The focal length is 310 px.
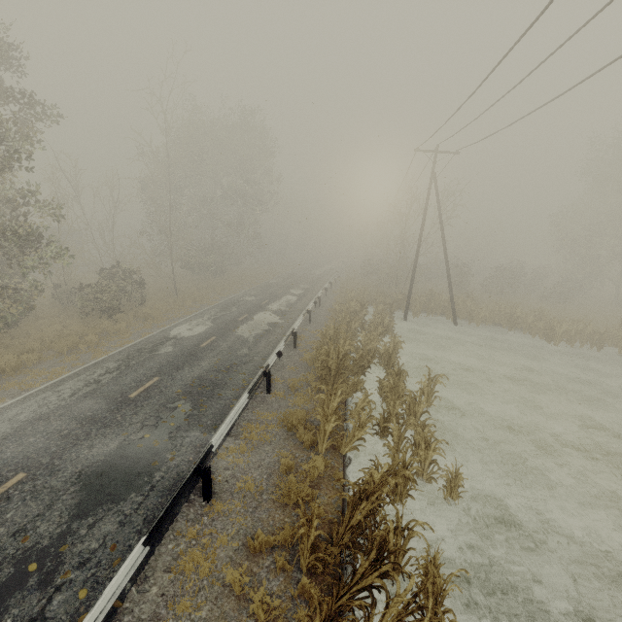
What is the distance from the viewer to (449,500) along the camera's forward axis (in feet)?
25.5

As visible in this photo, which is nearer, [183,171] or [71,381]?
[71,381]

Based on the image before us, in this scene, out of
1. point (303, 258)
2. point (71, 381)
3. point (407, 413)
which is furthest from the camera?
point (303, 258)

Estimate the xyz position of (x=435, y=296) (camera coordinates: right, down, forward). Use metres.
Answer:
(10.78, -1.22, 26.84)

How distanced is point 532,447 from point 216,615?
10.5 m

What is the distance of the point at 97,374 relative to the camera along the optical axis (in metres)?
12.2

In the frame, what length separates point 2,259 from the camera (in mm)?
18047

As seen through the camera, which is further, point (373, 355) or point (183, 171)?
point (183, 171)

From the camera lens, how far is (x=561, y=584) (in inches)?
245

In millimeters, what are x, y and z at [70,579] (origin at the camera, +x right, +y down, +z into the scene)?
(-4009, 4479, 5184)

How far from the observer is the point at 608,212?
34031 millimetres

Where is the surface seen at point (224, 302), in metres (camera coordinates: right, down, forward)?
(-7.13, -0.68, 25.50)

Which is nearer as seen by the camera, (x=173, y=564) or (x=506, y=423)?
(x=173, y=564)

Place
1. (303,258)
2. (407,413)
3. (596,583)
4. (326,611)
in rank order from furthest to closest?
(303,258), (407,413), (596,583), (326,611)

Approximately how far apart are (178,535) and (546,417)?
44.0ft

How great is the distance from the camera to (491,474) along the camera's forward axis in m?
9.12

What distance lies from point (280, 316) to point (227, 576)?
56.9ft

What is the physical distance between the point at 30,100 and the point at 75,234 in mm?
31518

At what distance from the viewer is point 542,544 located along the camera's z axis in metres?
7.05

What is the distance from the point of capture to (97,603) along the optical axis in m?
4.27
